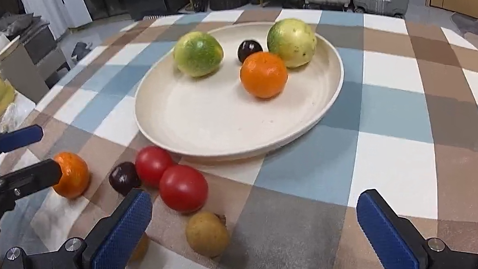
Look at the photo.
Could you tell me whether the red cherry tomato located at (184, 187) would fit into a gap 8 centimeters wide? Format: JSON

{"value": true}

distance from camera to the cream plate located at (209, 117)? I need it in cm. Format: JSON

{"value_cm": 22.8}

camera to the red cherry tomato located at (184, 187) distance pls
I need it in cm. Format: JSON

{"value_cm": 15.3}

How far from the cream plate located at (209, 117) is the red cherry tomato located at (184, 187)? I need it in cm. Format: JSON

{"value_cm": 8.8}

